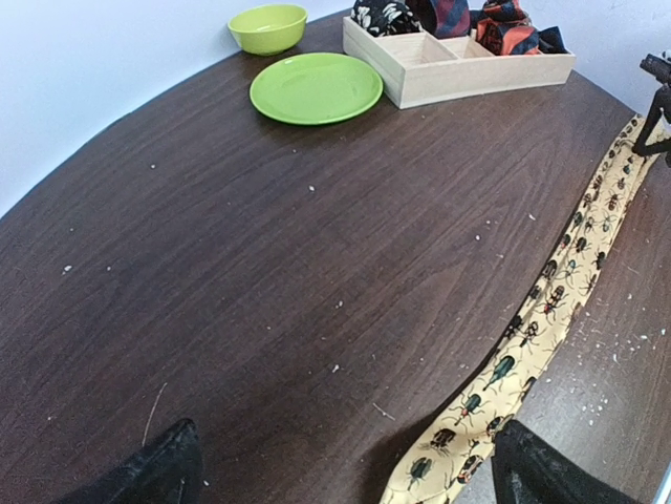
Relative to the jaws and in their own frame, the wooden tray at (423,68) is 7.9 cm right, 13.8 cm up and 32.3 cm forward.
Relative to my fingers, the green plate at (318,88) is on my left.
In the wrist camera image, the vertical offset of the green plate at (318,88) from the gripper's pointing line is 11.6 cm up.
